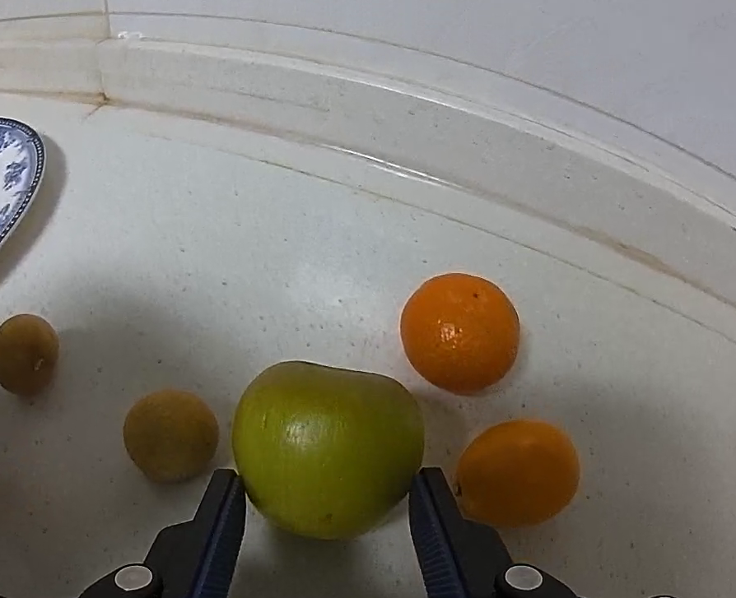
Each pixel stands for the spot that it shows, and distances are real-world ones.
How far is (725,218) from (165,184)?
0.934 ft

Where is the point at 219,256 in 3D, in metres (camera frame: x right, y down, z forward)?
(-0.062, -0.018, 0.205)

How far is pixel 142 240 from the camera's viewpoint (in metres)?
0.207

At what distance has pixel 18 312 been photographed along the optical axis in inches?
6.78

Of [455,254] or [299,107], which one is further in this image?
[299,107]

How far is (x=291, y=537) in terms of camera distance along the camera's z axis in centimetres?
13.2

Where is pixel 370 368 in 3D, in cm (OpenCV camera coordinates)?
(0.1, 2.4, 17.7)

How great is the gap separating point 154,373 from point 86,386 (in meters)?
0.025

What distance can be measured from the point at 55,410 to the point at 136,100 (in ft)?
0.736

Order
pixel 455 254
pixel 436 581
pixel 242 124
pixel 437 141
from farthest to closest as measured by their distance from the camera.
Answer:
pixel 242 124
pixel 437 141
pixel 455 254
pixel 436 581

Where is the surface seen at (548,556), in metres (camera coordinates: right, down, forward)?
(0.058, 0.079, 0.137)

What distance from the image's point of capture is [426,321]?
0.160m

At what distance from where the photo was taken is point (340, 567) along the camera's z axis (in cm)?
12.8

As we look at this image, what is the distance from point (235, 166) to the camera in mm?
251

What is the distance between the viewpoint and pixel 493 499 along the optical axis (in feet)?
0.427

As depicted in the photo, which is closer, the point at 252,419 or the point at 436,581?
the point at 436,581

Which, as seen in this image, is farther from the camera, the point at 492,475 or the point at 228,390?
the point at 228,390

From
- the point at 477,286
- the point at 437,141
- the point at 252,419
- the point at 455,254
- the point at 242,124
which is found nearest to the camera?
the point at 252,419

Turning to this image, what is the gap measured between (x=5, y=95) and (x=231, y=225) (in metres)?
0.286

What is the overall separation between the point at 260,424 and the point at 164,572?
0.045 metres

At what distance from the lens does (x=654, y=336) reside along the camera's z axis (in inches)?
8.20

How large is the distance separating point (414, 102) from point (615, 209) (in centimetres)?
11.3

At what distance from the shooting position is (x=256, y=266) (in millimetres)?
204
